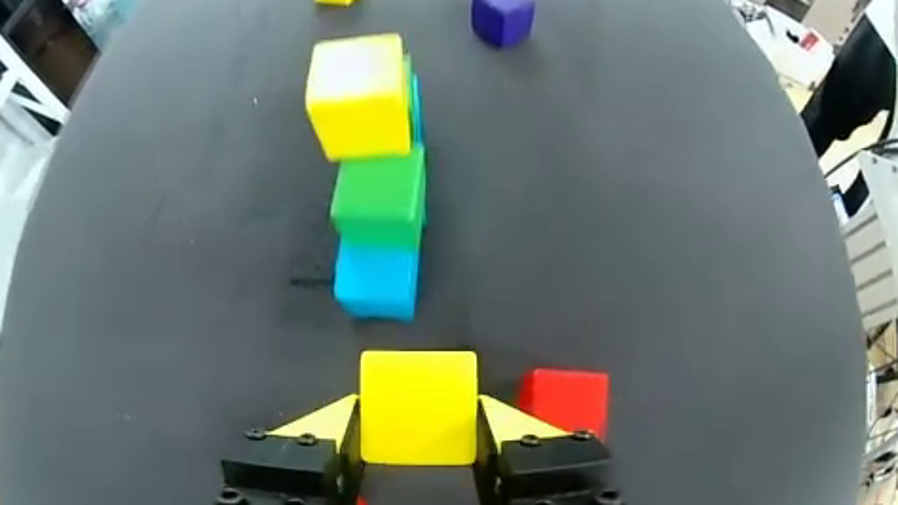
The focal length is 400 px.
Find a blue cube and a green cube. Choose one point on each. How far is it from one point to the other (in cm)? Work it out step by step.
Blue cube: at (374, 278), depth ≈ 15.7 cm
Green cube: at (380, 192), depth ≈ 13.6 cm
Offset across the image ≈ 3.1 cm
Depth offset = 15.7 − 13.6 = 2.1 cm
Total distance = √(offset across the image² + depth offset²) = √(3.1² + 2.1²) = 3.7 cm
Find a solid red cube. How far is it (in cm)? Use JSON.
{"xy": [570, 401], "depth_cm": 13.9}
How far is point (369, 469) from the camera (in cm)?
15.8
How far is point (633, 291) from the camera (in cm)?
17.9
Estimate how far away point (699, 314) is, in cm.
17.1
